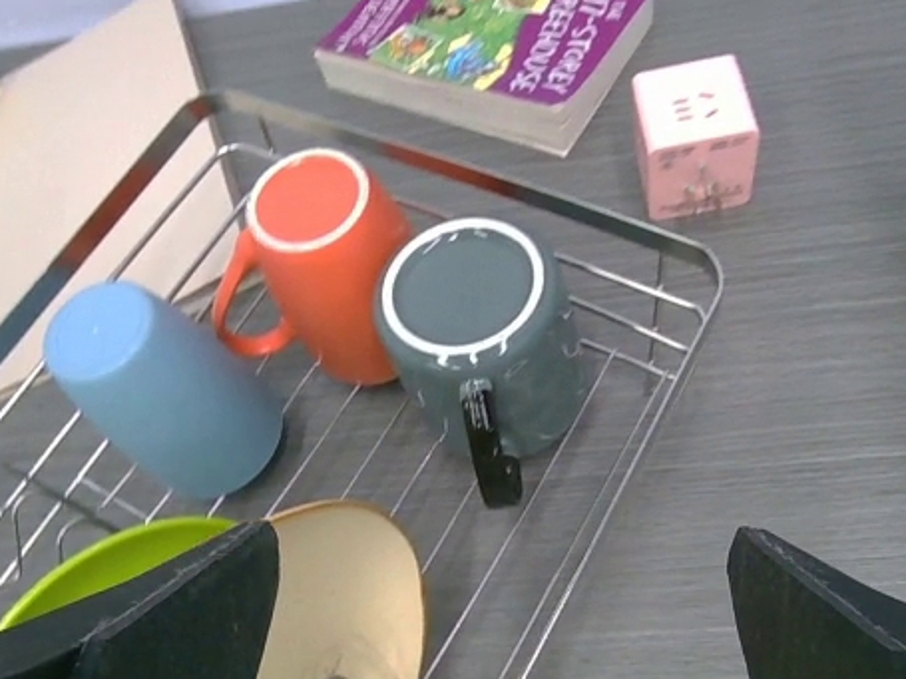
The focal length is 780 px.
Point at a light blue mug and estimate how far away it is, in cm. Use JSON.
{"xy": [150, 377], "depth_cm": 33.2}
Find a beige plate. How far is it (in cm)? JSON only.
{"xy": [349, 594], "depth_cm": 29.8}
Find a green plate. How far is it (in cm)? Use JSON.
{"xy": [138, 550], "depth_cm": 29.3}
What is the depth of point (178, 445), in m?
0.361
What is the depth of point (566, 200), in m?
0.339
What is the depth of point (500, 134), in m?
0.508
